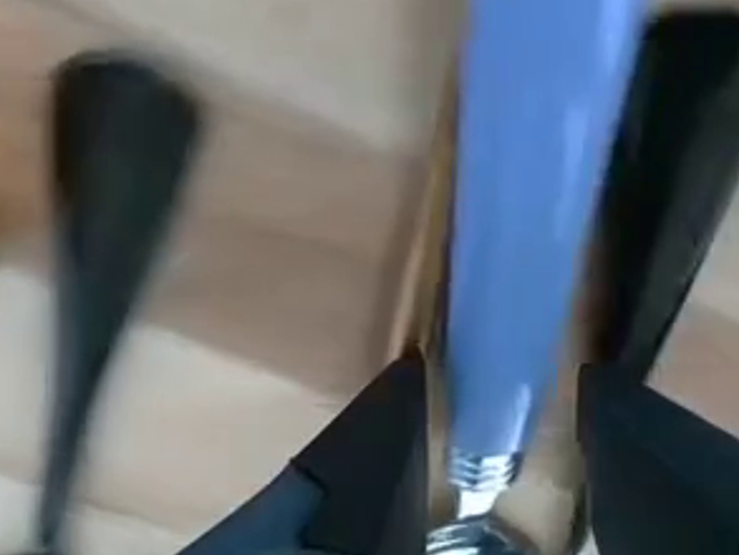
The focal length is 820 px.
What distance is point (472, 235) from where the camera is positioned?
0.09 metres

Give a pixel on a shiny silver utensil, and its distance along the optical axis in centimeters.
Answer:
[546,99], 7.8 centimeters

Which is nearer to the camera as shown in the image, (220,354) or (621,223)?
(621,223)

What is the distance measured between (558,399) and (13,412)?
0.291 ft

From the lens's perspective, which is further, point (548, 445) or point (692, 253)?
point (548, 445)

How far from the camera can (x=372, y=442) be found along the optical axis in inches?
3.11

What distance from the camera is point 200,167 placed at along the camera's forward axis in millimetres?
102

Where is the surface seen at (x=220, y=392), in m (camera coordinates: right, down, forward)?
(-0.023, 0.018, 0.129)

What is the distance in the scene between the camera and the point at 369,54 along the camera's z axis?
3.51 inches

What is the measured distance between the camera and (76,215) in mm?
108

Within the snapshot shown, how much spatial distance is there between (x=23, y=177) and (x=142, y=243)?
1.7cm

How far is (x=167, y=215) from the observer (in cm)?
10.7

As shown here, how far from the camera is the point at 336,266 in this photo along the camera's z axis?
10.9 centimetres

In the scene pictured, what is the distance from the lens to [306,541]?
0.06m

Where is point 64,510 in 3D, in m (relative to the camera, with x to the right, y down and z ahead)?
(-0.055, 0.042, 0.155)

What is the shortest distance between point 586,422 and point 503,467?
21mm

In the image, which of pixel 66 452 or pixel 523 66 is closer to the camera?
pixel 523 66

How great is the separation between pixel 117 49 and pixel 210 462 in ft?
0.24
